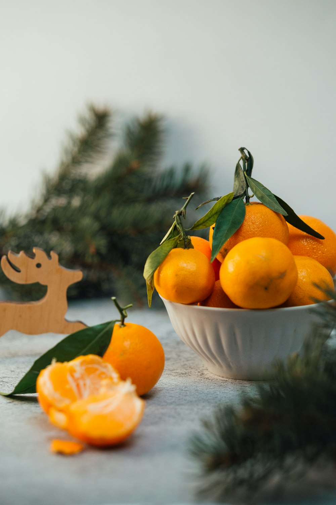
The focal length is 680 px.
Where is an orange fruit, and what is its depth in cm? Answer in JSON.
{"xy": [103, 415], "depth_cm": 45.6}
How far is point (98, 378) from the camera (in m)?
0.495
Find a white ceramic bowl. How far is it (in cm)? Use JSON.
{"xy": [242, 336], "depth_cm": 54.9}
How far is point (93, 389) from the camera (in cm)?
48.8
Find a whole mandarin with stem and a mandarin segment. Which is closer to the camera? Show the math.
Whole mandarin with stem: pixel (135, 353), depth ≈ 53.8 cm
Mandarin segment: pixel (72, 381), depth ≈ 48.5 cm
Depths: 48.5 < 53.8
Closer to the camera: mandarin segment
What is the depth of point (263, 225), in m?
0.566
